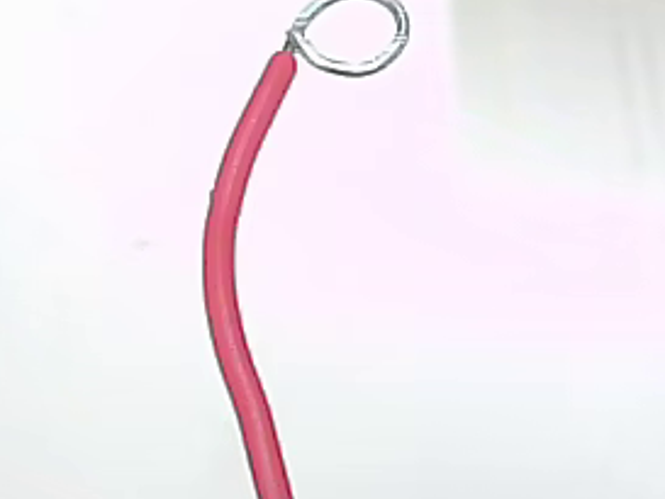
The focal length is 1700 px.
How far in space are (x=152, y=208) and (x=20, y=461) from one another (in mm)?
53

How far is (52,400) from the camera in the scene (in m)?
0.288

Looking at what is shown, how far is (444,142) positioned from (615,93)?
0.033 m

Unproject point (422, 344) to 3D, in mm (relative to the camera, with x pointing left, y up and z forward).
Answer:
(-15, -16, 287)

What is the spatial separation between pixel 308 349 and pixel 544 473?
0.150 ft

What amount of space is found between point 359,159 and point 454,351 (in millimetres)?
41

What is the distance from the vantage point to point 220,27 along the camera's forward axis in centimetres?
31.9

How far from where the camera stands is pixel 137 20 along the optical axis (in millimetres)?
322

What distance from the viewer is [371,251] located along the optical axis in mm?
295

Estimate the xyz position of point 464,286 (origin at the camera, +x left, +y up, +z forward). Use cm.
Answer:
(-2.3, -0.6, 29.1)

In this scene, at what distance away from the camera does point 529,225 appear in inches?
11.60

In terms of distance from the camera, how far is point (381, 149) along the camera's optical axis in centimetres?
30.4

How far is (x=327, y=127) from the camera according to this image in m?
0.307

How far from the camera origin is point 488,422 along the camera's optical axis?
279mm

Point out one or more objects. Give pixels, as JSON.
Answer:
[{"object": "red wire", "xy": [222, 281]}]
